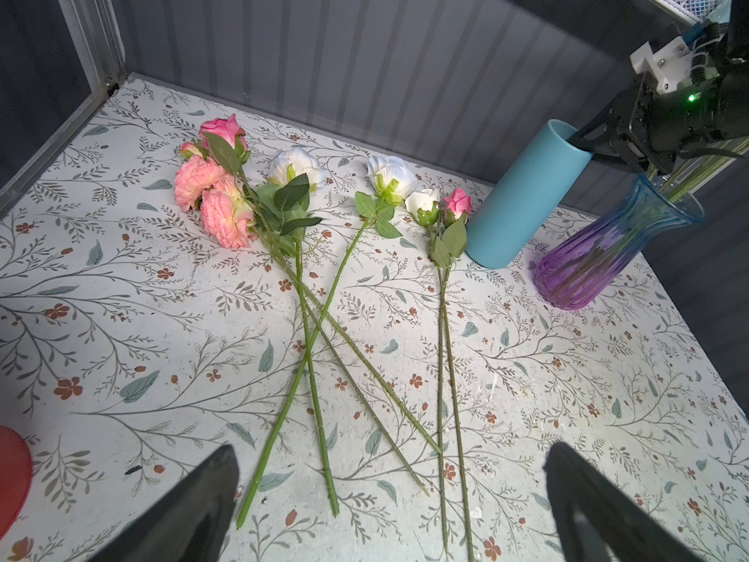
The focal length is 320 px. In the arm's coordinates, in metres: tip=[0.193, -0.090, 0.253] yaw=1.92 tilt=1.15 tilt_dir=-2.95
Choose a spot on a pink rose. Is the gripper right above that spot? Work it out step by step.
Pink rose: pixel (199, 172)
Spot straight below the gripper: (299, 518)
Gap right in the picture ≈ -0.174 m
Gap up in the picture ≈ 0.311 m
Picture right, in the arm's axes = (cos(yaw), sin(yaw)) = (cos(1.92), sin(1.92)) = (-0.342, 0.940)
Picture up, in the arm's axes = (-sin(yaw), cos(yaw)) = (-0.940, -0.342)
Move = gap right × picture right + gap up × picture up = -0.174 × (-0.342, 0.940) + 0.311 × (-0.940, -0.342) = (-0.233, -0.270) m
New position = tip + move = (0.193, -0.090) + (-0.233, -0.270) = (-0.040, -0.360) m
Length of the move = √((-0.233)² + (-0.270)²) = 0.357 m
Lined up (within 0.02 m)? 0.357 ≥ 0.02, so no
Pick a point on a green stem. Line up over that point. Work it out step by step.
Green stem: pixel (308, 352)
Spot straight below the gripper: (299, 518)
Gap right in the picture ≈ -0.015 m (as if seen from straight overhead; perspective puts the point's pixel right of the landing spot)
Gap up in the picture ≈ 0.136 m
Picture right, in the arm's axes = (cos(yaw), sin(yaw)) = (cos(1.92), sin(1.92)) = (-0.342, 0.940)
Picture up, in the arm's axes = (-sin(yaw), cos(yaw)) = (-0.940, -0.342)
Move = gap right × picture right + gap up × picture up = -0.015 × (-0.342, 0.940) + 0.136 × (-0.940, -0.342) = (-0.123, -0.061) m
New position = tip + move = (0.193, -0.090) + (-0.123, -0.061) = (0.070, -0.151) m
Length of the move = √((-0.123)² + (-0.061)²) = 0.137 m
Lined up already (within 0.02 m)? 0.137 ≥ 0.02, so no
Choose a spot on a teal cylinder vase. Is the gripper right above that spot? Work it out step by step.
Teal cylinder vase: pixel (539, 178)
Spot straight below the gripper: (299, 518)
Gap right in the picture ≈ 0.247 m
Gap up in the picture ≈ 0.348 m
Picture right, in the arm's axes = (cos(yaw), sin(yaw)) = (cos(1.92), sin(1.92)) = (-0.342, 0.940)
Picture up, in the arm's axes = (-sin(yaw), cos(yaw)) = (-0.940, -0.342)
Move = gap right × picture right + gap up × picture up = 0.247 × (-0.342, 0.940) + 0.348 × (-0.940, -0.342) = (-0.412, 0.113) m
New position = tip + move = (0.193, -0.090) + (-0.412, 0.113) = (-0.219, 0.023) m
Length of the move = √((-0.412)² + 0.113²) = 0.427 m
Lined up (within 0.02 m)? 0.427 ≥ 0.02, so no
